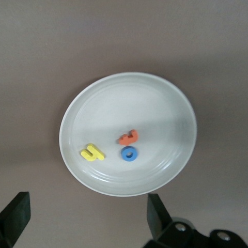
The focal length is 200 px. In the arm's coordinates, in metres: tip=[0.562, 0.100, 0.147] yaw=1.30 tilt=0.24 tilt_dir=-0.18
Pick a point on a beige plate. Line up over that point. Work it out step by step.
Beige plate: pixel (164, 103)
Where the gripper would land: (92, 130)
Error right in the image ≈ 0.104 m
Error up in the image ≈ 0.040 m
Image right, in the arm's axes = (cos(yaw), sin(yaw)) = (cos(1.30), sin(1.30)) = (0.267, 0.964)
Image up, in the arm's axes = (-sin(yaw), cos(yaw)) = (-0.964, 0.267)
Move = error right × image right + error up × image up = 0.104 × (0.267, 0.964) + 0.040 × (-0.964, 0.267) = (-0.011, 0.111) m
Goal = tip + move = (0.562, 0.100) + (-0.011, 0.111) = (0.551, 0.211) m
Length of the move = √((-0.011)² + 0.111²) = 0.112 m
Lined up to begin with (within 0.02 m)? 0.112 ≥ 0.02, so no
